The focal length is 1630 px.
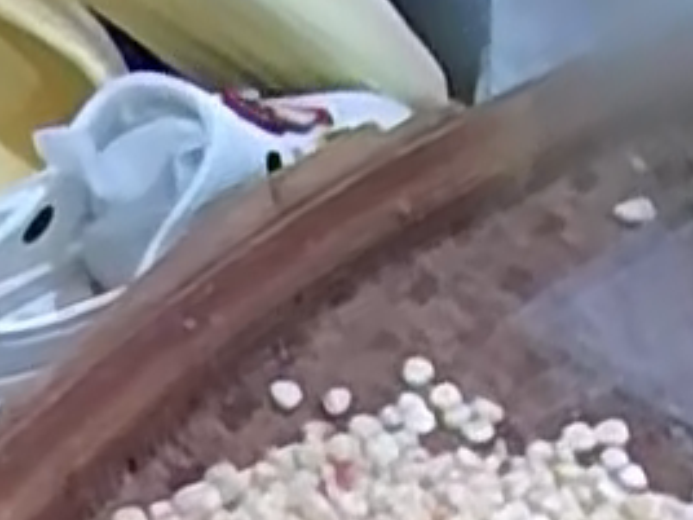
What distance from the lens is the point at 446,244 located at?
1.915 feet

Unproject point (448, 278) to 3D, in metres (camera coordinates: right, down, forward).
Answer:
(0.036, 0.007, 0.583)

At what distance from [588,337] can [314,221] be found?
107 mm

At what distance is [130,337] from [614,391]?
171mm

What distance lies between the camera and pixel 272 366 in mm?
533

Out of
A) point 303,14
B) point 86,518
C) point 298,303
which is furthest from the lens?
point 303,14

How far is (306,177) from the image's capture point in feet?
1.752

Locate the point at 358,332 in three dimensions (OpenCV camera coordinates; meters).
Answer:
(0.004, 0.025, 0.555)

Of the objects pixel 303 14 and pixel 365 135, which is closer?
pixel 365 135

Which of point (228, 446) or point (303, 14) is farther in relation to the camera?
point (303, 14)

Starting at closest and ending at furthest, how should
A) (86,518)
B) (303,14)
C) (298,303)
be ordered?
(86,518), (298,303), (303,14)

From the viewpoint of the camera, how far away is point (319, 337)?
54.7 cm

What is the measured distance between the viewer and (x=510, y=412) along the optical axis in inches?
21.01

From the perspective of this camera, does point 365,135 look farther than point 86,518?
Yes

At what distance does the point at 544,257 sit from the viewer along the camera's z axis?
606 mm

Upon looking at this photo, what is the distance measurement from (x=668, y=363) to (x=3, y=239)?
0.742ft

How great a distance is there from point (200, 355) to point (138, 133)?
9.1 cm

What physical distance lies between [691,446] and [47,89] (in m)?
0.287

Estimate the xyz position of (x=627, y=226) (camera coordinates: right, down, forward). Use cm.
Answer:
(10.4, -1.2, 61.5)

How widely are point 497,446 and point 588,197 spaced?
15.5 cm

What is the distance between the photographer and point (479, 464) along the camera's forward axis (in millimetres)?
502

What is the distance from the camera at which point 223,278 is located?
19.40 inches

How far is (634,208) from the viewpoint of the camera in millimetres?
623
